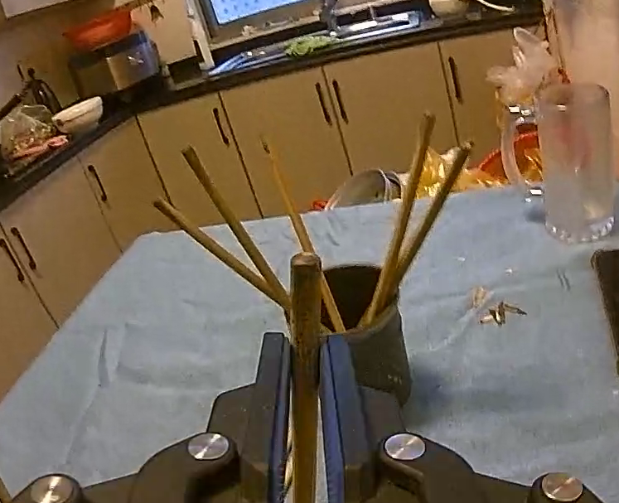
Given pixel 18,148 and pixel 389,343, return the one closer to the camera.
Pixel 389,343
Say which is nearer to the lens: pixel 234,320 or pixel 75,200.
Pixel 234,320
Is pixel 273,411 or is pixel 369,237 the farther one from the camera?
Pixel 369,237
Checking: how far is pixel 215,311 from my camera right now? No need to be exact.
56 cm
